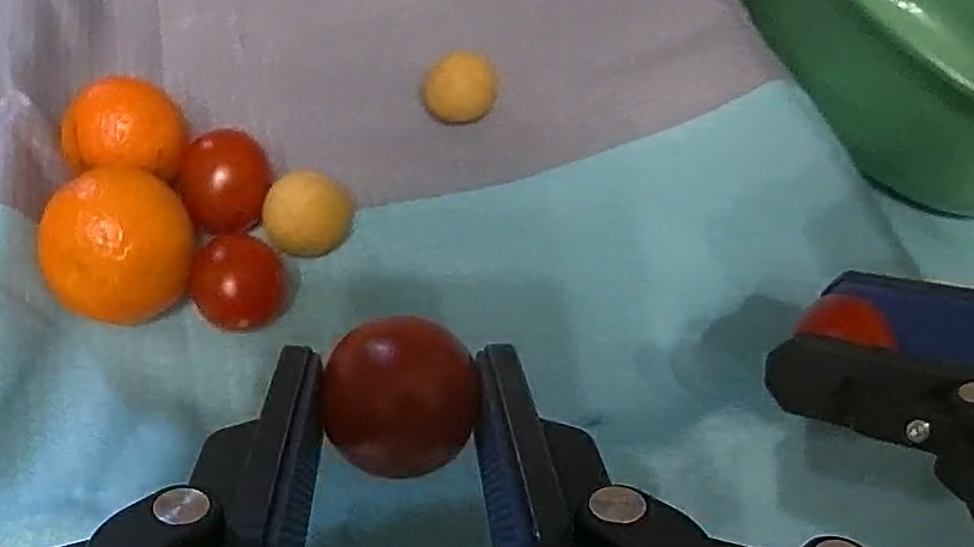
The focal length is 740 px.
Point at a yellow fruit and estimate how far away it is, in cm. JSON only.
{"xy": [303, 212], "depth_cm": 21.8}
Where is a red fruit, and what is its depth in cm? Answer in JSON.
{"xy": [397, 384], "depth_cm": 10.8}
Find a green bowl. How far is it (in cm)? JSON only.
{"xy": [956, 77], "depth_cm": 20.4}
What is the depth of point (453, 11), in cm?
30.3
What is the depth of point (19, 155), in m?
0.210
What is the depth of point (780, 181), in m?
0.240
